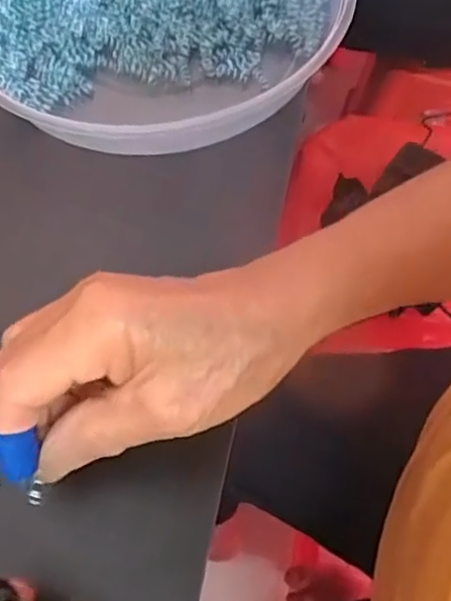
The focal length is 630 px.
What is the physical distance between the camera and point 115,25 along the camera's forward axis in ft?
1.25

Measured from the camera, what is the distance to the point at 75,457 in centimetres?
24.1

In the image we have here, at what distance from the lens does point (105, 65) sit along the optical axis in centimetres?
37.4

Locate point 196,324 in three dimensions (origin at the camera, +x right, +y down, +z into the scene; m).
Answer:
(-0.011, 0.008, 0.218)

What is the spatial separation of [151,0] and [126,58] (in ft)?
0.14

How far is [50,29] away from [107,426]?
0.27 metres

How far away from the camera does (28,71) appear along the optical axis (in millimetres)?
369

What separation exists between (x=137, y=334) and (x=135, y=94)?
0.21 m

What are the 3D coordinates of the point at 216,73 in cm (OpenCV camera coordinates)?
(-0.6, -13.7, 37.2)

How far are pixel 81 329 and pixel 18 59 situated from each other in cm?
23.9

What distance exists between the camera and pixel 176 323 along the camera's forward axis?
0.705ft

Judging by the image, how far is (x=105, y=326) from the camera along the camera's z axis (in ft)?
0.69

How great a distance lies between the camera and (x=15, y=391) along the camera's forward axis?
0.694ft

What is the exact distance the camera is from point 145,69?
370mm

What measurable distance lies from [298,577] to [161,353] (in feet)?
2.24

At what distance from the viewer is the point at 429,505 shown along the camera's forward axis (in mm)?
327

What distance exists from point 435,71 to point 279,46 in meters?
0.53

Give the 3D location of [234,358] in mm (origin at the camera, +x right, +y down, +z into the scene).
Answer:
(3, 20, 221)
